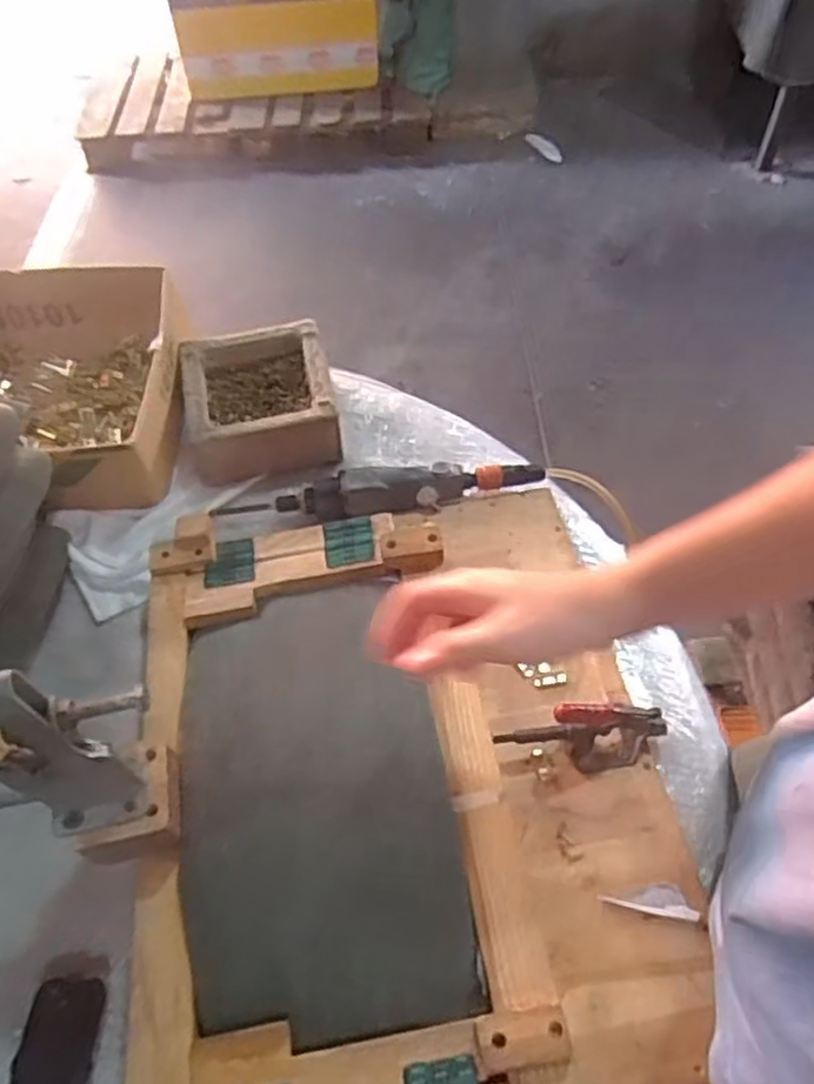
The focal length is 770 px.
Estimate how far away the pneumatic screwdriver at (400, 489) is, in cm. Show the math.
Edges: (215, 510), (546, 472)
Actual size across the line of sight ≈ 35.2 cm
Size in pixels = √((546 − 215)² + (510 − 472)²) = 333 px
Depth = focal length × actual size / size in pixels = 770 × 35.2 / 333 = 81.4 cm
